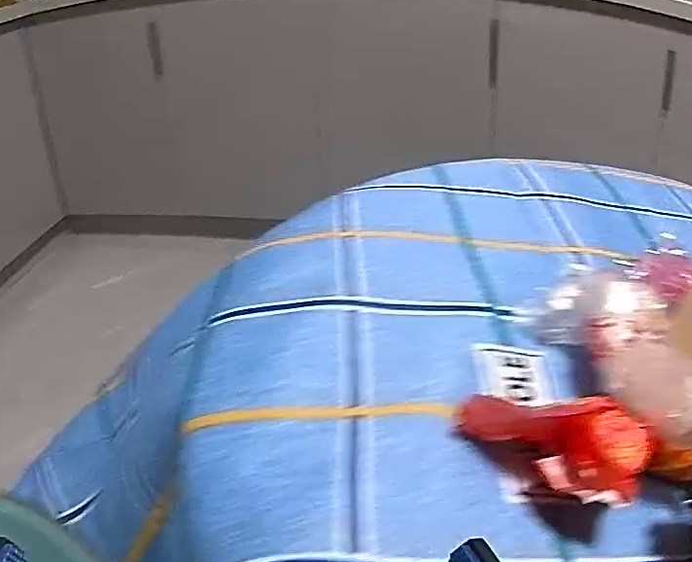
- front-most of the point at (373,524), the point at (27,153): The point at (373,524).
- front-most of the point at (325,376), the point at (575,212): The point at (325,376).
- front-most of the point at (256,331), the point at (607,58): The point at (256,331).
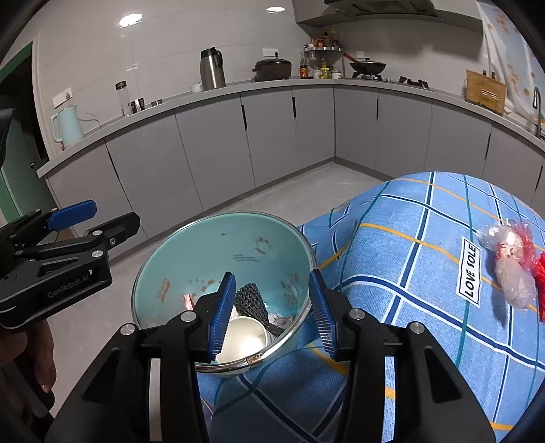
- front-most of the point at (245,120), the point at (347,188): The point at (245,120).
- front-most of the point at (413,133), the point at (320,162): The point at (413,133).
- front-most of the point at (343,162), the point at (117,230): The point at (117,230).
